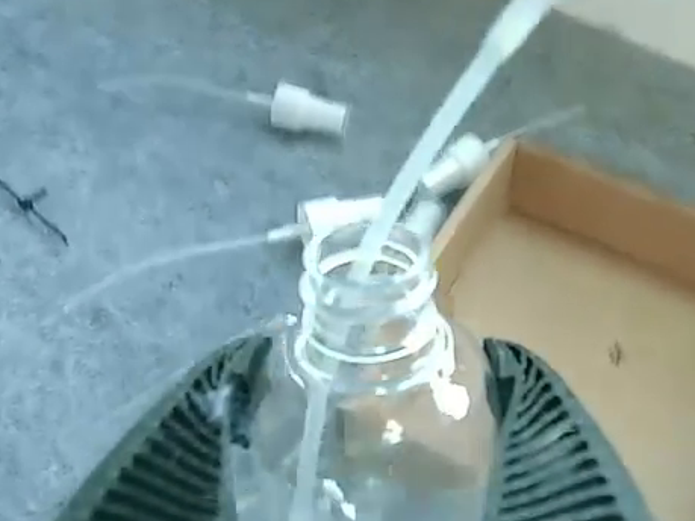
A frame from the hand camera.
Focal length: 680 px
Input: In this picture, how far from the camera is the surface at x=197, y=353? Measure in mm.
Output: 284 mm.
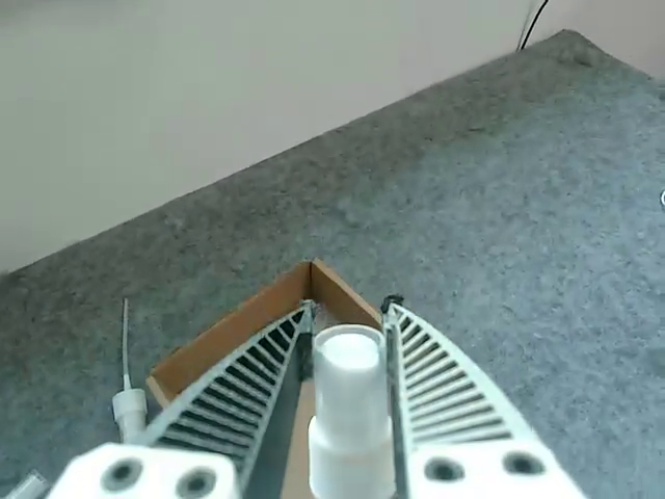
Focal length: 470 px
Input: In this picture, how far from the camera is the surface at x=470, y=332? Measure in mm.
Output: 377 mm.
